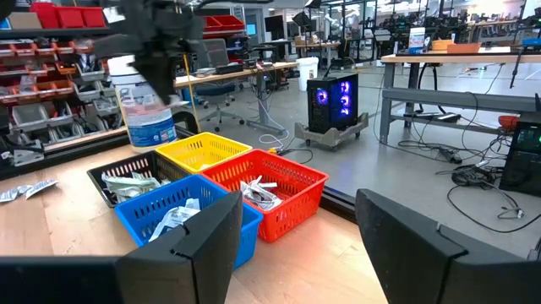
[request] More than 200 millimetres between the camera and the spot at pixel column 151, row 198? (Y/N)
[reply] Y
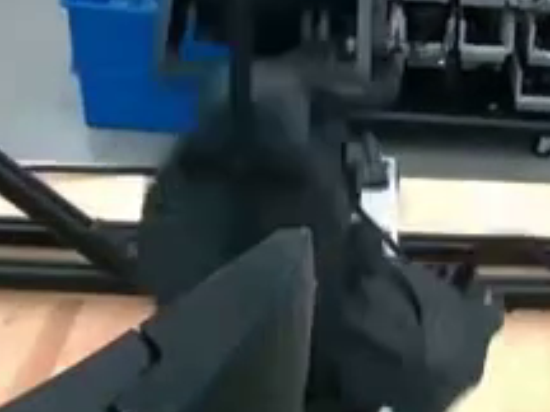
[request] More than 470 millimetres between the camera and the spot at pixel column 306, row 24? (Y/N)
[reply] N
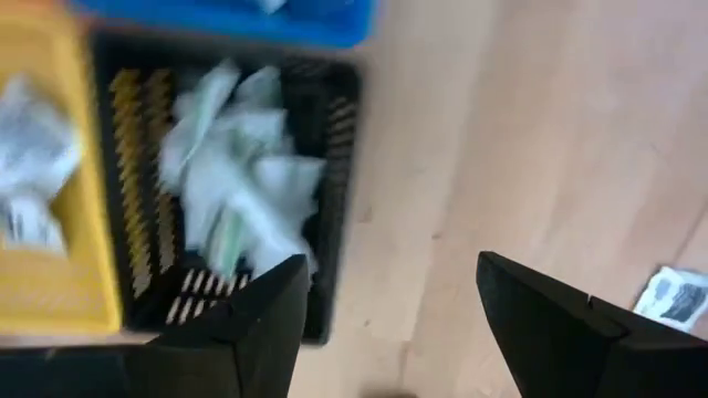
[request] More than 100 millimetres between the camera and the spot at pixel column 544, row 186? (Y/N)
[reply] Y
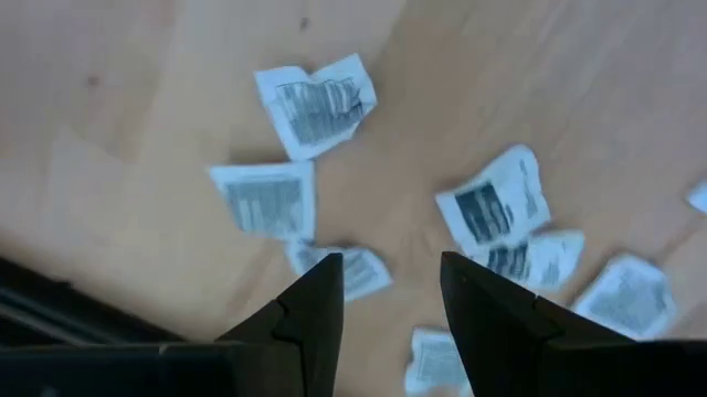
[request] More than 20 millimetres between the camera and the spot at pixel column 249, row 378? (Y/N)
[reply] Y
